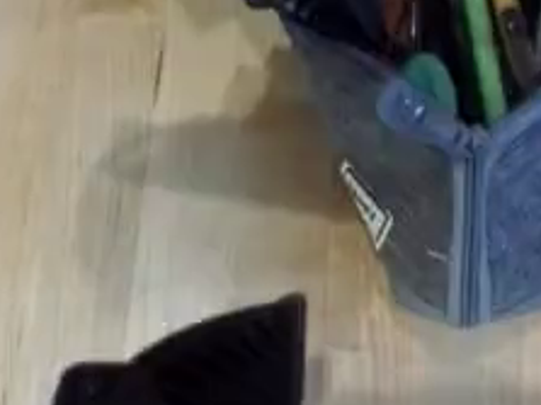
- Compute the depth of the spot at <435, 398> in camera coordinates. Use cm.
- Approx. 38.8 cm
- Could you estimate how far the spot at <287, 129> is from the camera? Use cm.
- Approx. 43.7 cm
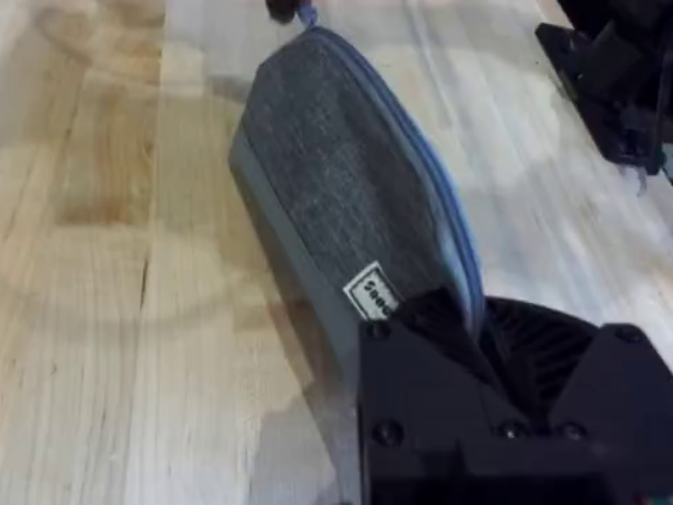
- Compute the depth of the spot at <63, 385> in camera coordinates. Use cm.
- Approx. 22.7 cm
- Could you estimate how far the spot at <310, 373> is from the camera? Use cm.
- Approx. 25.9 cm
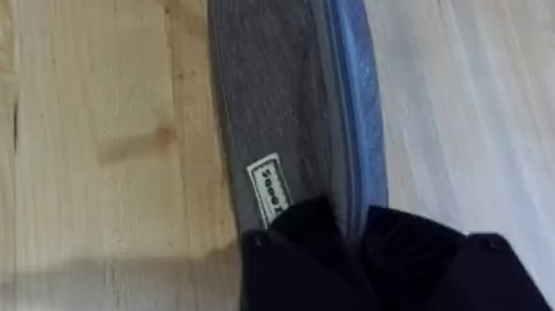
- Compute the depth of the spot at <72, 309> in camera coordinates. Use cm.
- Approx. 23.3 cm
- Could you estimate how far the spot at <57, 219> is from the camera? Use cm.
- Approx. 24.6 cm
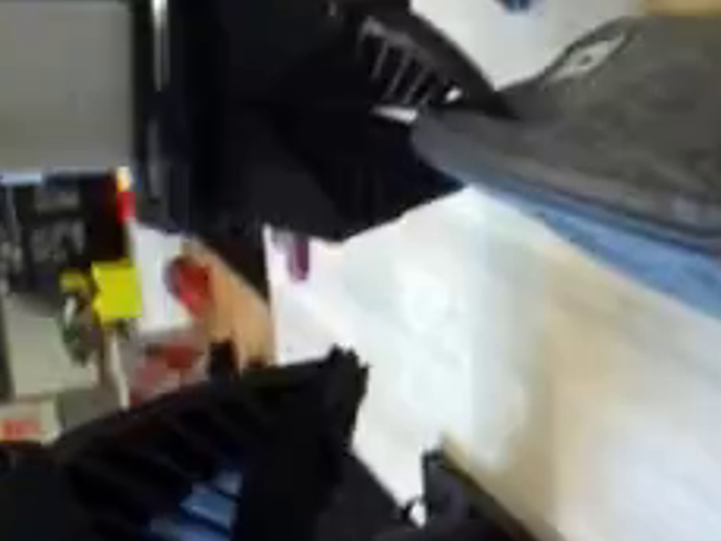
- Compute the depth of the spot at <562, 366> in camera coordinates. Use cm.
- Approx. 52.1 cm
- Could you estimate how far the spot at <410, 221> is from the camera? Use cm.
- Approx. 70.1 cm
